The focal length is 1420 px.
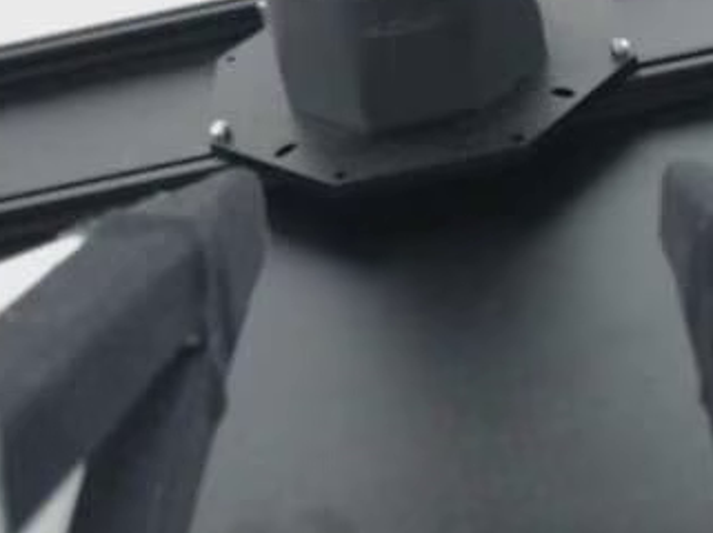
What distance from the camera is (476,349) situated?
0.536 m

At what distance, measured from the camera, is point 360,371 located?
21.28 inches

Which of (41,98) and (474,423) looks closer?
(474,423)

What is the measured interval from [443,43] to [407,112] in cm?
3.7

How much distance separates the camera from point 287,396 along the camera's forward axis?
0.537 meters

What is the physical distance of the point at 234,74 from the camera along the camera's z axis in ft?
2.312

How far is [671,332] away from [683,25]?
0.838ft

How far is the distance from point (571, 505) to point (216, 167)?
0.275m

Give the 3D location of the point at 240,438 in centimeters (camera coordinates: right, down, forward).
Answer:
(-4.2, 6.3, 52.3)

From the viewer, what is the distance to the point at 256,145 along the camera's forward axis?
0.647 metres

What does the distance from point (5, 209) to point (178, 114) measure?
11.8 cm

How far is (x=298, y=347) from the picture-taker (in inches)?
22.08

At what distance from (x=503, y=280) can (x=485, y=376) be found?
59 millimetres

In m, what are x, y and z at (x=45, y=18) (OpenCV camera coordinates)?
(-0.184, -0.147, 0.842)

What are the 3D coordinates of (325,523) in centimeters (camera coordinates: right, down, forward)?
(-1.0, 8.6, 47.8)

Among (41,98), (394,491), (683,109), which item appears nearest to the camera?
(394,491)

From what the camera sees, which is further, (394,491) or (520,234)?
(520,234)

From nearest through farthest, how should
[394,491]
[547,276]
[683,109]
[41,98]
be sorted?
[394,491]
[547,276]
[683,109]
[41,98]

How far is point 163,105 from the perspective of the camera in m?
0.765

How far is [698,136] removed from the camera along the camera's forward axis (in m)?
0.631

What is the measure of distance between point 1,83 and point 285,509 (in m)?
0.427

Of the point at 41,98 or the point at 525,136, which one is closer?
the point at 525,136

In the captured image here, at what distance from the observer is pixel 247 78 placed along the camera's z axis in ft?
2.284
